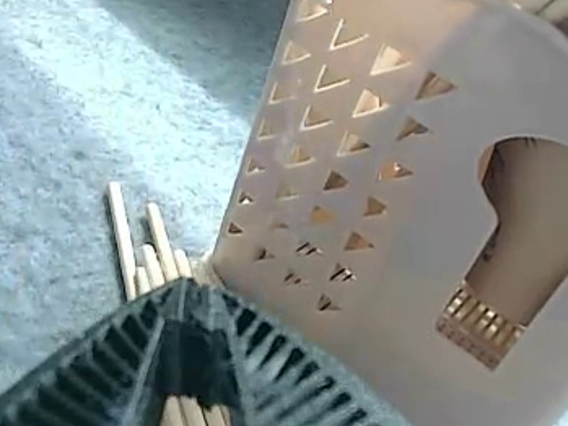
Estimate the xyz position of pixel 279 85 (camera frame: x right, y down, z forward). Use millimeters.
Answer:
(-2, -43, 246)

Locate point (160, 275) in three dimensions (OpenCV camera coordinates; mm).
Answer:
(-49, 25, 290)

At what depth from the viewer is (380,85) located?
22.0 centimetres

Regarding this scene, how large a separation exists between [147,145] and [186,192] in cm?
3.9

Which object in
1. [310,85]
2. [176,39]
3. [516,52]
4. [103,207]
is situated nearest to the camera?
[516,52]

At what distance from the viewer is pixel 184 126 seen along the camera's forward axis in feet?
1.281

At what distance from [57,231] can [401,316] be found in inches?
5.64

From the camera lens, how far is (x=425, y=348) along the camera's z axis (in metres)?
0.249

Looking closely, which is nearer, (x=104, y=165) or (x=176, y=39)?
(x=104, y=165)

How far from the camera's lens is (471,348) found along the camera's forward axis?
24.1 cm

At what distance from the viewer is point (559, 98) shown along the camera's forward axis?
0.190 metres

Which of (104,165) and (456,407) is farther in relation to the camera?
(104,165)

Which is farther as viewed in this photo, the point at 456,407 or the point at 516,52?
the point at 456,407

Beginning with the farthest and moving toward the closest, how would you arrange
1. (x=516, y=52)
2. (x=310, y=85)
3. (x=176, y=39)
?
1. (x=176, y=39)
2. (x=310, y=85)
3. (x=516, y=52)

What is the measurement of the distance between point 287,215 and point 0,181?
0.434 ft

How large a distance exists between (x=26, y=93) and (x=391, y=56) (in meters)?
0.222

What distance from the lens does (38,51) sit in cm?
40.1

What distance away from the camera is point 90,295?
0.280m

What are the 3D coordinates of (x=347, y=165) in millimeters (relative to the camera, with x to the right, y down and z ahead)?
(21, -16, 239)

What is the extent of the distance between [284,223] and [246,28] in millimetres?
283

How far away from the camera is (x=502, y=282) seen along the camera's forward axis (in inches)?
9.07

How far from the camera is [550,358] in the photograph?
22.4cm

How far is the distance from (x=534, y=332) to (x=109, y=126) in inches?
9.11
